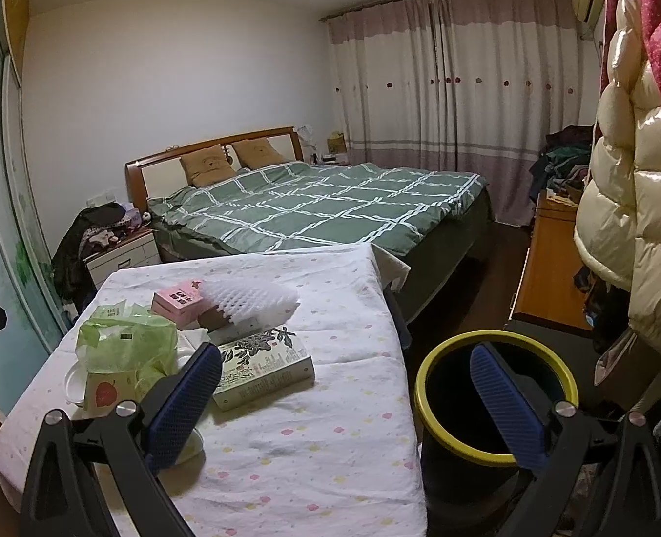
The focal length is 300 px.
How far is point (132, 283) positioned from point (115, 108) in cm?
220.8

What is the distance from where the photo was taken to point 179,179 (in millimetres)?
2275

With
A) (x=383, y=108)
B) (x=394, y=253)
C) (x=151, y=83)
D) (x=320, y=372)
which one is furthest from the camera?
(x=383, y=108)

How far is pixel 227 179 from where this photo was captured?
236.5 centimetres

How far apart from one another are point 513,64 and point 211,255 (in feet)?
9.724

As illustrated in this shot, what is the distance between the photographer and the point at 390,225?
3.801 feet

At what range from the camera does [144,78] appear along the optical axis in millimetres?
1817

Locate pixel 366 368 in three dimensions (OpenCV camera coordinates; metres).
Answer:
(0.041, 0.115, 0.330)

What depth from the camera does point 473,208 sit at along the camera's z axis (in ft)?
5.536

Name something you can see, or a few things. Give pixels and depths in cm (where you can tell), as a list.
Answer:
- printed box (262, 366): 30.6 cm
- bin (495, 449)

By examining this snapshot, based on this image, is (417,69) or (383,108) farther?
(383,108)

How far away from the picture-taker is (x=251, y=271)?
0.565m

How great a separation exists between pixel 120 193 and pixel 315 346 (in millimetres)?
2444

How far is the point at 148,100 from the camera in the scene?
1.918m

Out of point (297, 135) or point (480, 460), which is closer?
point (480, 460)

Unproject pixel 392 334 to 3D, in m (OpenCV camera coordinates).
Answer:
(0.080, 0.086, 0.381)

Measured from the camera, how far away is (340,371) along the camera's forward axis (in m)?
0.330

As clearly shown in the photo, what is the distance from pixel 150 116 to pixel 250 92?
3.607 feet
